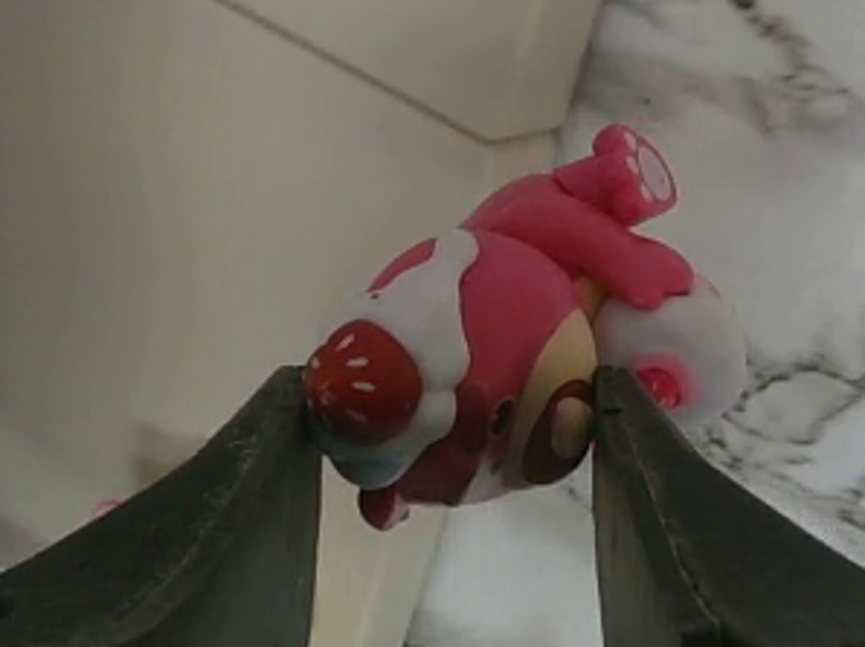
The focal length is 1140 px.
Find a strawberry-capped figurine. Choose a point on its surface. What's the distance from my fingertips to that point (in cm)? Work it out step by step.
Where the fingertips would meet: at (460, 395), depth ≈ 14.9 cm
Strawberry-capped figurine: at (451, 390), depth ≈ 12.9 cm
Ahead = object depth - fingertip depth = 12.9 - 14.9 = -2.0 cm
Right of the fingertips ≈ 0.0 cm
Down from the fingertips ≈ -0.3 cm
Straight-line distance = √(ahead² + right² + down²) = √((-2.0)² + 0.0² + (-0.3)²) = 2.0 cm
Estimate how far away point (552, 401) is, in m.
0.14
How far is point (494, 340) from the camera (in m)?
0.13
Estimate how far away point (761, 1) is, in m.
0.21
